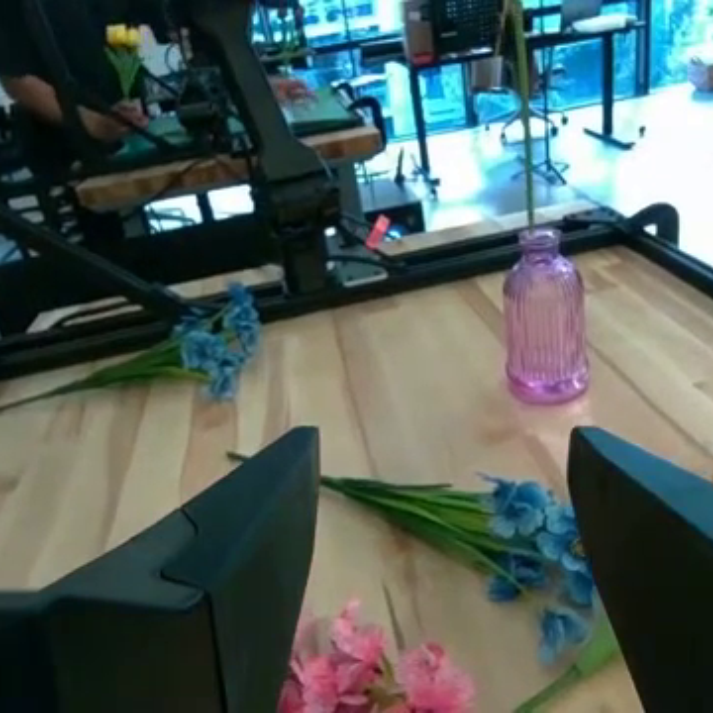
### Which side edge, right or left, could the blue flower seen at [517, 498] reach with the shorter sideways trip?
right

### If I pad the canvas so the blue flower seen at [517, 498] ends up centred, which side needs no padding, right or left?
left

